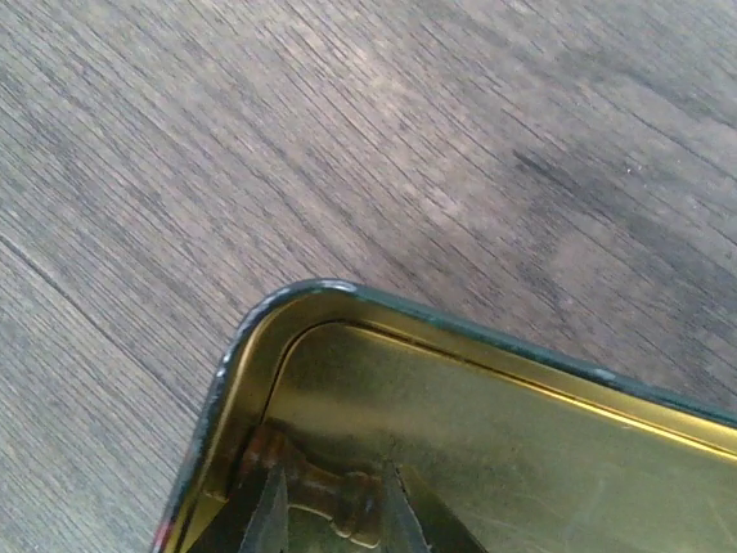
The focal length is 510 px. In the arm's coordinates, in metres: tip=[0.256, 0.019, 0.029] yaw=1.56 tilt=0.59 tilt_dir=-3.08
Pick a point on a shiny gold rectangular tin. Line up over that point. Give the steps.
Shiny gold rectangular tin: pixel (592, 479)
Going straight down, the gripper lands at: (337, 482)
Gap right in the picture: about 0.056 m
Gap up in the picture: about 0.001 m
Picture right, in the arm's axes = (cos(yaw), sin(yaw)) = (cos(1.56), sin(1.56)) = (0.011, 1.000)
Picture up, in the arm's axes = (-sin(yaw), cos(yaw)) = (-1.000, 0.011)
Move = gap right * picture right + gap up * picture up = 0.056 * (0.011, 1.000) + 0.001 * (-1.000, 0.011) = (0.000, 0.056) m
New position = tip + move = (0.256, 0.019) + (0.000, 0.056) = (0.256, 0.075) m
Distance to move = sqrt(0.000^2 + 0.056^2) = 0.056 m
Already lined up (within 0.02 m)? 0.056 >= 0.02, so no
